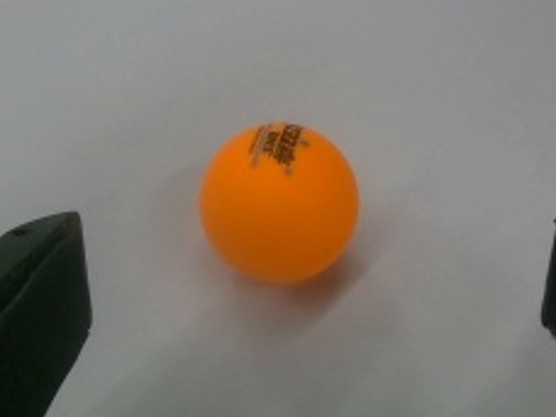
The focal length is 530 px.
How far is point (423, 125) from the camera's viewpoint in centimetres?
18.1

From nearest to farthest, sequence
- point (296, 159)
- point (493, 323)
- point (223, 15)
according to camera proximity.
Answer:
1. point (296, 159)
2. point (493, 323)
3. point (223, 15)

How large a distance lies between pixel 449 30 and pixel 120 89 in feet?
0.423

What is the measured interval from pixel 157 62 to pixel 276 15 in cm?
5.2

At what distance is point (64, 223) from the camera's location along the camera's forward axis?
8.7cm

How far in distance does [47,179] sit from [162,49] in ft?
0.218

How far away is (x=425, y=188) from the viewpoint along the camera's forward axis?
6.55 inches

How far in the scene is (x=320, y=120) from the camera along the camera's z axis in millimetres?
180

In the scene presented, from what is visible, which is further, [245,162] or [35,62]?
[35,62]

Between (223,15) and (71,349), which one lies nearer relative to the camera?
(71,349)

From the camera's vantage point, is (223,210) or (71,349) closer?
(71,349)

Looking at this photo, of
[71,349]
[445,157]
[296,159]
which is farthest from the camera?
[445,157]

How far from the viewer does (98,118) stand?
0.174 metres

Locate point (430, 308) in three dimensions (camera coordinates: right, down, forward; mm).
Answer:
(41, 27, 144)

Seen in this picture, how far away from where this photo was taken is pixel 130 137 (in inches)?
6.73

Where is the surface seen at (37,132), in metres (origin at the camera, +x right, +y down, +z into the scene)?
(-0.078, -0.025, 0.170)

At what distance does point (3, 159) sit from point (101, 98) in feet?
0.123

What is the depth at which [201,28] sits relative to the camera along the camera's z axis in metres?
0.202

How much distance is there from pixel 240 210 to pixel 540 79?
0.139 meters

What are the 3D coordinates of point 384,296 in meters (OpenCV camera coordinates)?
(0.029, 0.024, 0.146)

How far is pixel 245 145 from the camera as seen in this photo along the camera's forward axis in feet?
0.403

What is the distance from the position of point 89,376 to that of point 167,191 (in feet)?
0.189

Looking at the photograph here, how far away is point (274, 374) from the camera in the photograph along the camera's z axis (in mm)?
132
